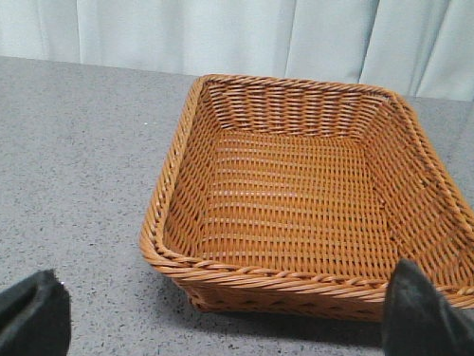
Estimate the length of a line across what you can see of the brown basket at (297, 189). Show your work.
Physical size ≈ 24.1 cm
Opposite edges: (156, 189), (468, 207)
Size in the image = √((468 − 156)² + (207 − 189)²) = 313 px
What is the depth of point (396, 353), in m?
0.098
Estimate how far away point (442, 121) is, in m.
0.660
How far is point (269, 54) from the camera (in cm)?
72.0
